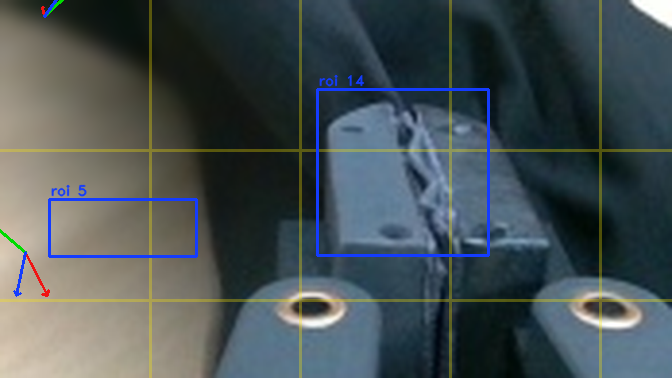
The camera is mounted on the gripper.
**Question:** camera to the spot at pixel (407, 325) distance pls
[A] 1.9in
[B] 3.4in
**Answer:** B

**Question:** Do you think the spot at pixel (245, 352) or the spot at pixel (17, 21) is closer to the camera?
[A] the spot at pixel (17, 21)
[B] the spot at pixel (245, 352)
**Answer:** B

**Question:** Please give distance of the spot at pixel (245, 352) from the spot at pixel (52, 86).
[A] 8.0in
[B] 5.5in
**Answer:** A

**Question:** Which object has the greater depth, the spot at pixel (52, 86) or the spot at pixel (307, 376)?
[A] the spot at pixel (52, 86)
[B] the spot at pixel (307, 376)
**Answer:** A

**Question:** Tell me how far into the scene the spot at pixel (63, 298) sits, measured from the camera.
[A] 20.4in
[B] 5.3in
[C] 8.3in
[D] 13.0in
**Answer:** C

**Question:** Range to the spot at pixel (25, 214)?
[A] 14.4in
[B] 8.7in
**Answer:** B

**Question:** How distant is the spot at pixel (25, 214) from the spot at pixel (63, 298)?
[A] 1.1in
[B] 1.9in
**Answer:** A

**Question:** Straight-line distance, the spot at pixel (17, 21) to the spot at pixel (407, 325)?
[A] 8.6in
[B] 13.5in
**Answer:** A

